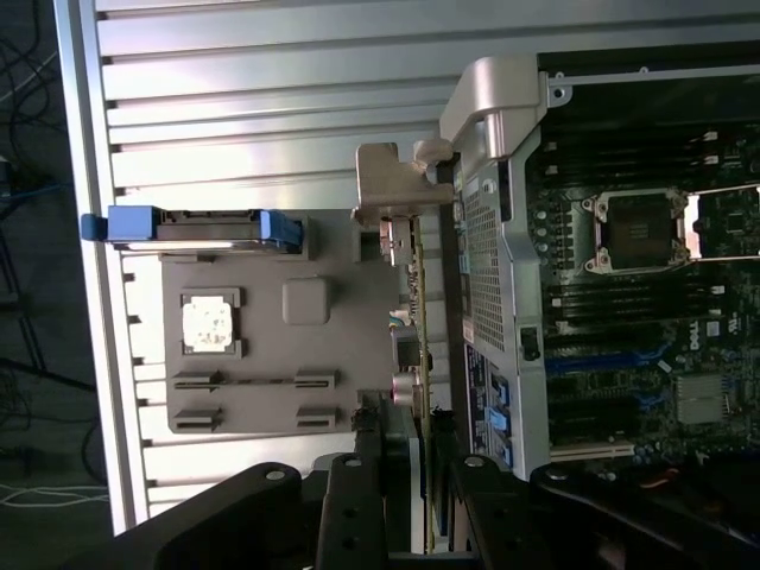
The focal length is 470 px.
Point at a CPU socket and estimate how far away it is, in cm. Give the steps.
Location: (637, 222)
Edge pixels: (594, 233), (683, 229)
Apparent size = sqrt((683 - 594)^2 + (233 - 229)^2) = 89 px
Physical size ≈ 8.2 cm
Distance from the camera = focal length * physical size / apparent size = 470 * 8.2 / 89 = 43.3 cm
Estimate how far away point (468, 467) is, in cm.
10.7
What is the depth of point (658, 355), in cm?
42.0
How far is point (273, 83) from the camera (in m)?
0.430
